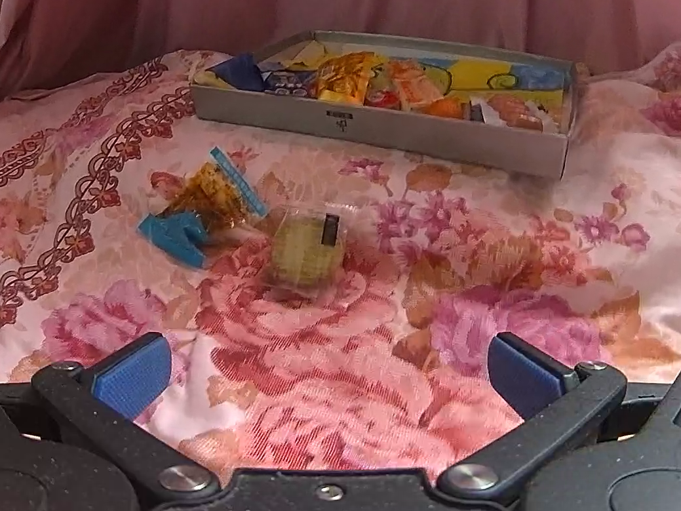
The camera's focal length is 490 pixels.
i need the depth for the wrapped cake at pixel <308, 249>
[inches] Its depth is about 12.9 in.
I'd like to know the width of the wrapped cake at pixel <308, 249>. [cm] Just about 4.9 cm.
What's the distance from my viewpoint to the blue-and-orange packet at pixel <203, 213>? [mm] I'd say 364 mm.
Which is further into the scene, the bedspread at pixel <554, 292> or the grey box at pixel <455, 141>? I think the grey box.
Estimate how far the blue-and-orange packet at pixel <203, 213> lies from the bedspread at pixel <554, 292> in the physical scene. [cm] approx 26.2 cm
